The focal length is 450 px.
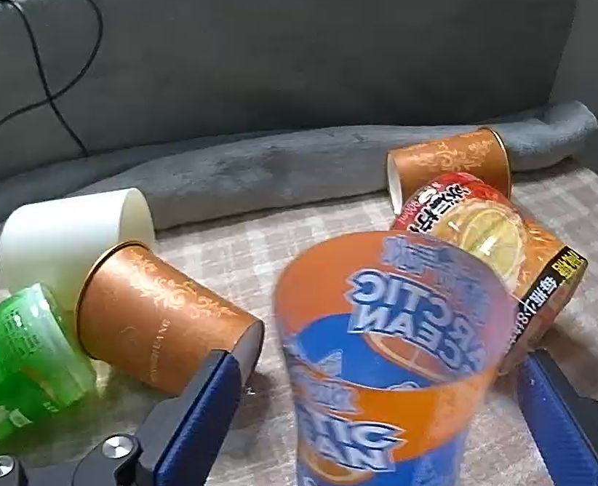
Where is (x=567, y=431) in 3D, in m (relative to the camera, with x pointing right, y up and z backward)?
(0.053, -0.040, -0.074)

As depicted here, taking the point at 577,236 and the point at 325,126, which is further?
the point at 325,126

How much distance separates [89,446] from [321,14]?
12.94 inches

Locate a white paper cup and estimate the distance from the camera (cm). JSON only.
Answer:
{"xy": [76, 237], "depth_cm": 23.0}

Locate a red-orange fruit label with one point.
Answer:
(497, 255)

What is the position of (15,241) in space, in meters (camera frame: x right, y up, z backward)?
(-0.174, 0.001, -0.233)

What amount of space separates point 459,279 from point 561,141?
1.110ft

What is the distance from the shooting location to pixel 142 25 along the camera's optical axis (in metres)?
0.28

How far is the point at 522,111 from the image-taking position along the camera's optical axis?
0.43 meters

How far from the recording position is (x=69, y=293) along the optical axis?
22.7cm

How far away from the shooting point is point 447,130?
0.35 m

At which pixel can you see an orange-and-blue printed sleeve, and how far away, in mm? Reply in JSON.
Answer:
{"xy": [388, 393], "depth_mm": 92}

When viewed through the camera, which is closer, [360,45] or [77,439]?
[77,439]

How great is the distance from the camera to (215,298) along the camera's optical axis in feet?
0.70

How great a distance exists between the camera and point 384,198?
1.187 feet

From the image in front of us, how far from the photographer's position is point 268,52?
1.064 ft

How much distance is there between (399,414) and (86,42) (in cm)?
31.3

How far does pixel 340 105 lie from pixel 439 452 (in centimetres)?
31.5

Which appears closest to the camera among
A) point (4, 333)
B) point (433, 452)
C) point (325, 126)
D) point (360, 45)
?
point (433, 452)

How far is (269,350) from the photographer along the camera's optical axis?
25.2 cm
